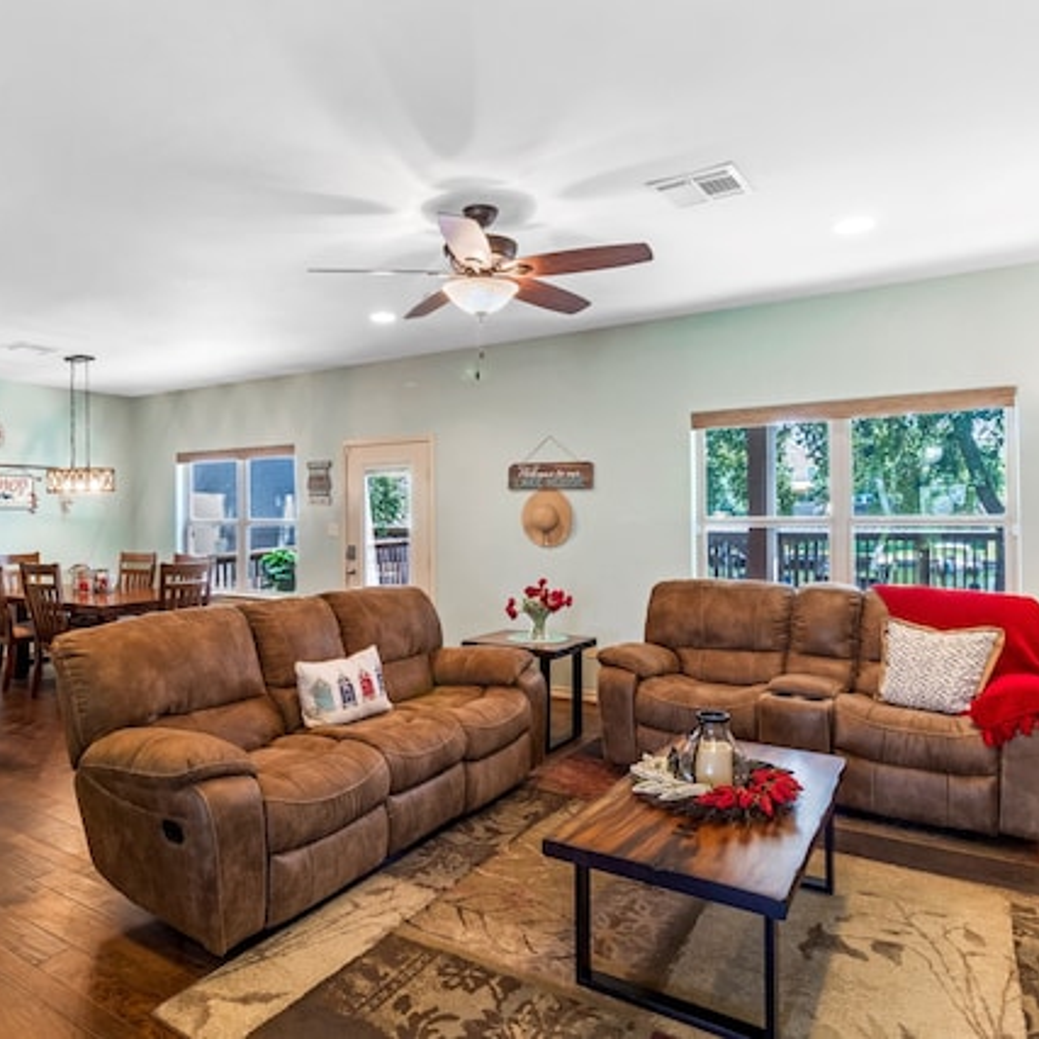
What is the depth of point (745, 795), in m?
2.37
